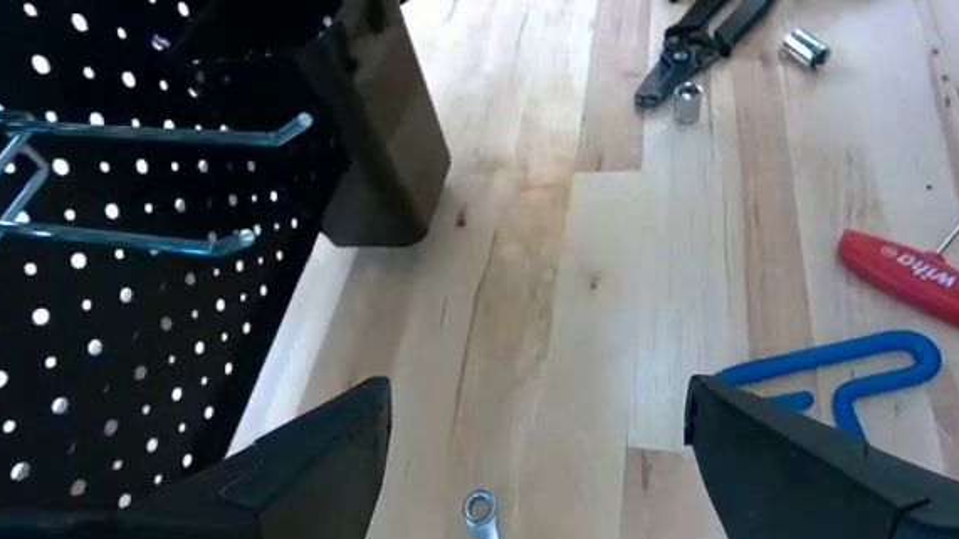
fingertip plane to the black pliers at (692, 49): 33.0 cm.
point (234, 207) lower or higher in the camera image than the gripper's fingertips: Higher.
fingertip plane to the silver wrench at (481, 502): 11.5 cm.
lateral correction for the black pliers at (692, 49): Right: 12.9 cm.
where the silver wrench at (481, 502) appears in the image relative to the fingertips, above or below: Below.
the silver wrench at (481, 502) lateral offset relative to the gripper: Left: 1.8 cm.
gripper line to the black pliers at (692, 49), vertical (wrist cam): Up: 9.6 cm.
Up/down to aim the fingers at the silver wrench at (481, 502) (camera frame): Down.
